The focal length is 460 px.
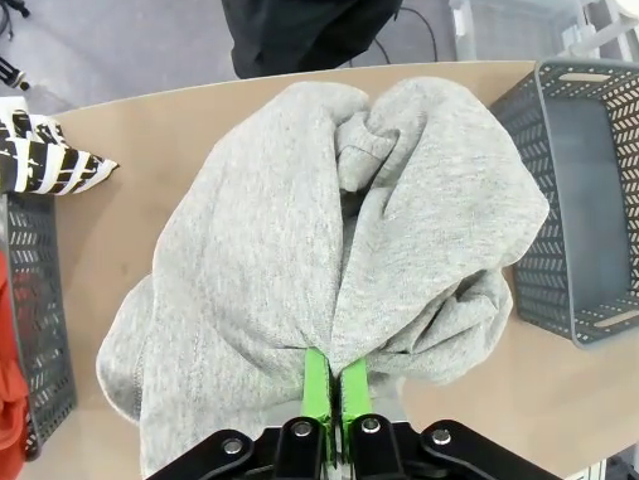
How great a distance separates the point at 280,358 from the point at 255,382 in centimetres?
1.4

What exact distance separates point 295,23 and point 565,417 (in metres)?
0.696

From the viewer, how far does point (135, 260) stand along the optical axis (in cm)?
47.1

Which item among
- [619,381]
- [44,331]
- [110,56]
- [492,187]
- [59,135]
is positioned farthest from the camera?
[110,56]

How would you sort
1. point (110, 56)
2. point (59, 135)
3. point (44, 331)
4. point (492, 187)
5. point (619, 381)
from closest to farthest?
point (492, 187) → point (44, 331) → point (59, 135) → point (619, 381) → point (110, 56)

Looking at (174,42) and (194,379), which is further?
(174,42)

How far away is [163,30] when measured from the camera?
4.345 feet

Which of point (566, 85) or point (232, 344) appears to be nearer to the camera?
point (232, 344)

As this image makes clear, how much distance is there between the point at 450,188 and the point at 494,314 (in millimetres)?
45

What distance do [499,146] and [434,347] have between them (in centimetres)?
7.4

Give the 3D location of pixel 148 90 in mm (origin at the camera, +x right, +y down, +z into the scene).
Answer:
(-544, -470, 1319)

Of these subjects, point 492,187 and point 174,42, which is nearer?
point 492,187

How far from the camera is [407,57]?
1.421 meters

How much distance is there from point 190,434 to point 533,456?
561 mm

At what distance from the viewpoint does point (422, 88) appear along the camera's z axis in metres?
0.165

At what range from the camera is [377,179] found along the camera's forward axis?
0.164 m

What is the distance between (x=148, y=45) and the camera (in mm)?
1319

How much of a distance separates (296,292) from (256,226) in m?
0.031

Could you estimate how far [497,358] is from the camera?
51.9 cm

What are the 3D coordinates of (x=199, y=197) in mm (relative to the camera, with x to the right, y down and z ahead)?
(-48, -17, 179)

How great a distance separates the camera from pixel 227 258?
0.158 meters

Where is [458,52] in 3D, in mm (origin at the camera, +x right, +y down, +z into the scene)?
(465, -633, 1399)

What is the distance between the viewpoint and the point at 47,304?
1.379 feet
